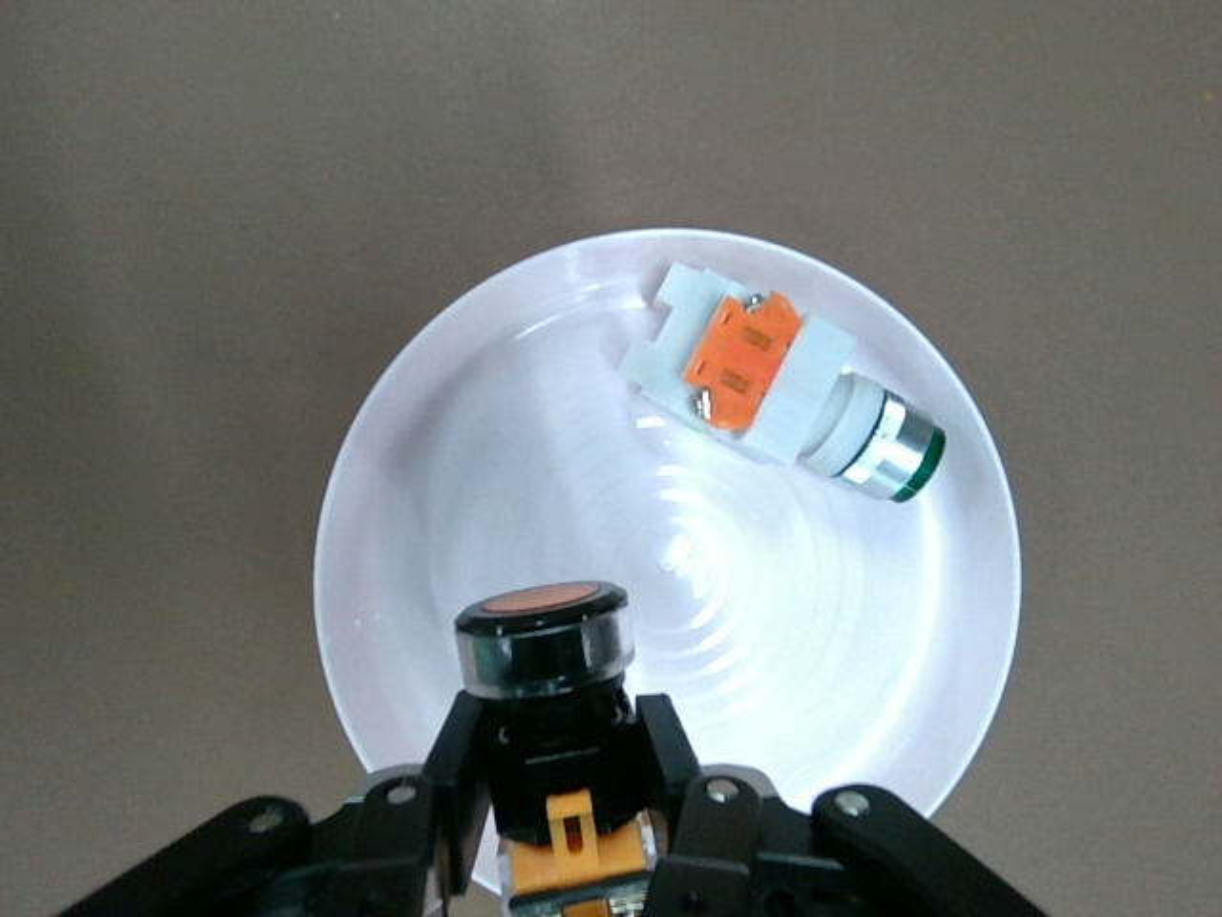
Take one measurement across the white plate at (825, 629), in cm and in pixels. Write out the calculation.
Actual size ≈ 18.0 cm
Opposite edges: (330, 481), (1019, 543)
Size in pixels = √((1019 - 330)² + (543 - 481)²) = 692 px
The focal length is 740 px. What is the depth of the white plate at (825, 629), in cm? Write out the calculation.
Depth = focal length · actual size / size in pixels = 740 · 18.0 / 692 = 19.2 cm
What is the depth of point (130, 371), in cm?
20.0
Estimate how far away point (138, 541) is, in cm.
20.1
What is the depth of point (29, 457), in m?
0.20
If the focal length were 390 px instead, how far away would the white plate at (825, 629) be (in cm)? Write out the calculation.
Depth = focal length · actual size / size in pixels = 390 · 18.0 / 692 = 10.1 cm
